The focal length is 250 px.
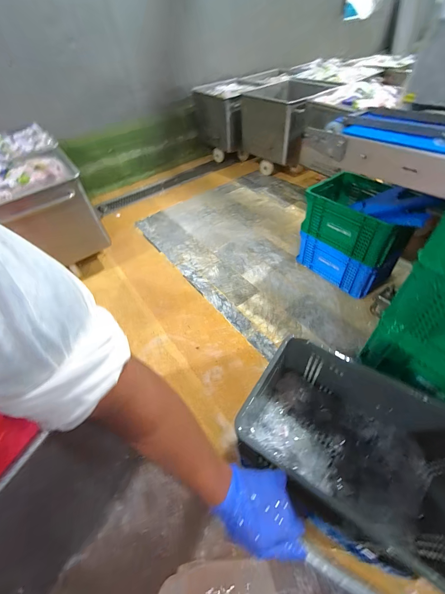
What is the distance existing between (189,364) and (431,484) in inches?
38.96

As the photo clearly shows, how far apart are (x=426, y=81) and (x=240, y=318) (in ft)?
4.436

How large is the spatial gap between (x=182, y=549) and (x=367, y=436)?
639mm

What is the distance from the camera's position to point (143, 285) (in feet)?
5.638

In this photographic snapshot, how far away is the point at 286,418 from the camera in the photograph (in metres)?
0.846

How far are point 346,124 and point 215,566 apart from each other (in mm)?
1545

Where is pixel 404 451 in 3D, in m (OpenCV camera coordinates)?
(0.550, 0.464, 0.759)

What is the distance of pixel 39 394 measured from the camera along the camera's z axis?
0.174 m

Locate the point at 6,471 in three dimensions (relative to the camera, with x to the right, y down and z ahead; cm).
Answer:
(-34.4, 27.8, 40.1)

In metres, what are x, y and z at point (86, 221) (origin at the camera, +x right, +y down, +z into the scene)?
(-0.848, -0.473, 1.571)

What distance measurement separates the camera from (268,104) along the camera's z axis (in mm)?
2251

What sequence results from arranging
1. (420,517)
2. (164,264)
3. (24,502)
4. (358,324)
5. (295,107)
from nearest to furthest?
(24,502) → (420,517) → (358,324) → (164,264) → (295,107)

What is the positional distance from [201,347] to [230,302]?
35.0cm

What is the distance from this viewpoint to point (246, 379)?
4.076 feet

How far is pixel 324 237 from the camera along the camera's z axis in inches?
58.80

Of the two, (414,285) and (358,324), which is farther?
(358,324)

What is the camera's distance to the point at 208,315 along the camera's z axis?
1.491m

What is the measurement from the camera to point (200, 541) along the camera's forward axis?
27.81 inches

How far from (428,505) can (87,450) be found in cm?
88.7

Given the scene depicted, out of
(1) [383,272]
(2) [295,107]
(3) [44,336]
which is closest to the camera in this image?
(3) [44,336]

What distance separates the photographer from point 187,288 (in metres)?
1.665

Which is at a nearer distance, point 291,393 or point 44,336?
point 44,336

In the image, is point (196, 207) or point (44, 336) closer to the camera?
point (44, 336)
